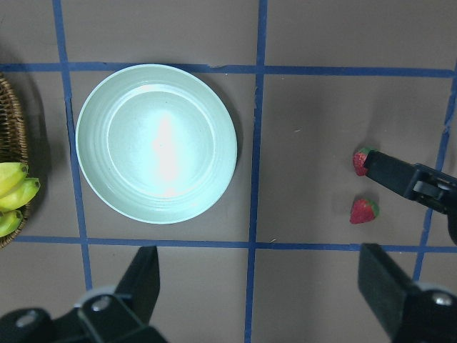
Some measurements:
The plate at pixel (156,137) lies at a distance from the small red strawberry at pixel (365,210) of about 11.3 inches.
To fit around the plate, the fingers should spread 7.7 inches.
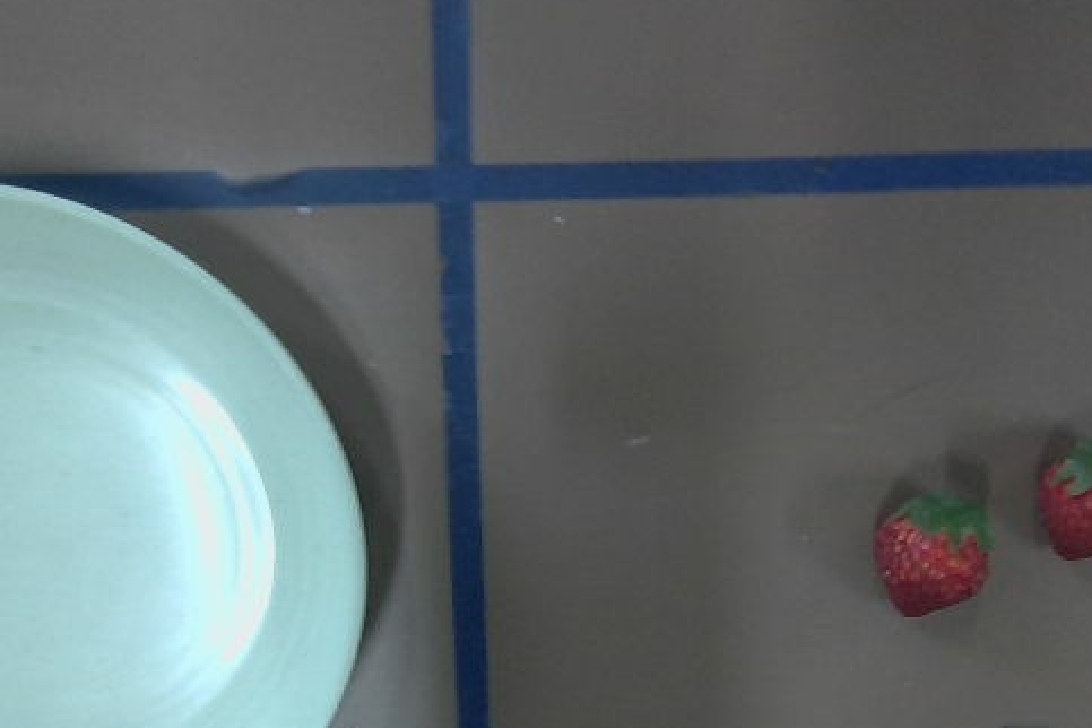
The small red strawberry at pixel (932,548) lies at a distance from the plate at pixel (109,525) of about 9.1 inches.
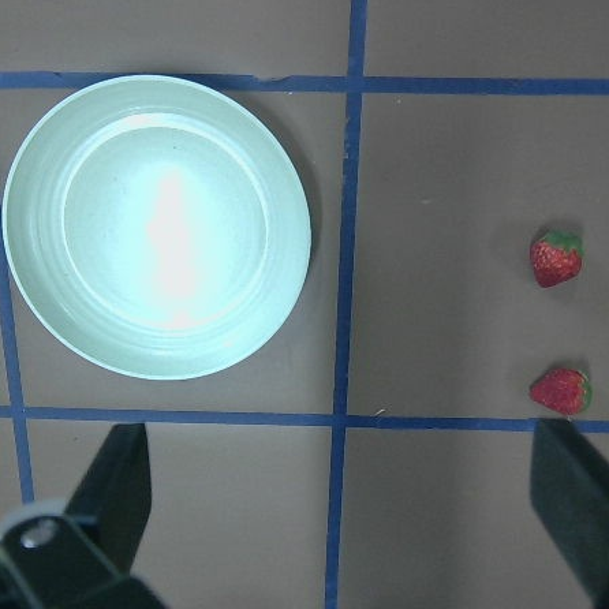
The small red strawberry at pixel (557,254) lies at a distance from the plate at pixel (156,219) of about 10.2 inches.
